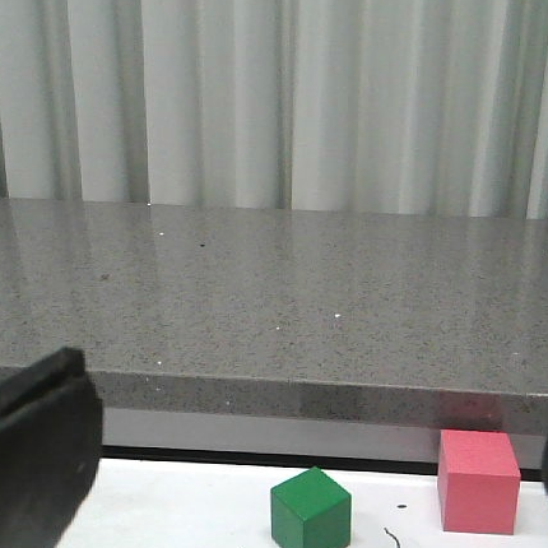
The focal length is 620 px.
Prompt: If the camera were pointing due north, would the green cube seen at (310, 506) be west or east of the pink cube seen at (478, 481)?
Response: West.

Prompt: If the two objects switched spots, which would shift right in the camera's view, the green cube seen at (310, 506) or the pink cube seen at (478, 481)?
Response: The green cube.

